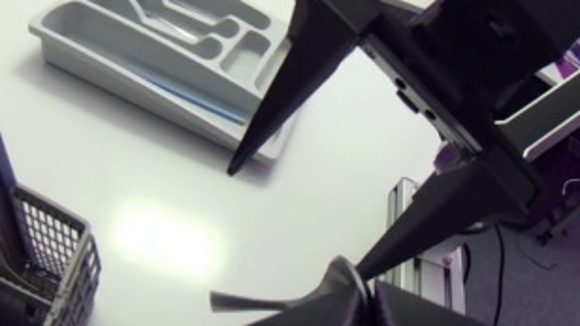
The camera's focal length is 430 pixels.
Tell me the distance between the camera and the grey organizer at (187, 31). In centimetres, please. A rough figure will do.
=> 62 cm
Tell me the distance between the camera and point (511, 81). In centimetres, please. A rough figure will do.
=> 16 cm
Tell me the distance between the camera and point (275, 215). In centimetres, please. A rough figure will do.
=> 47 cm
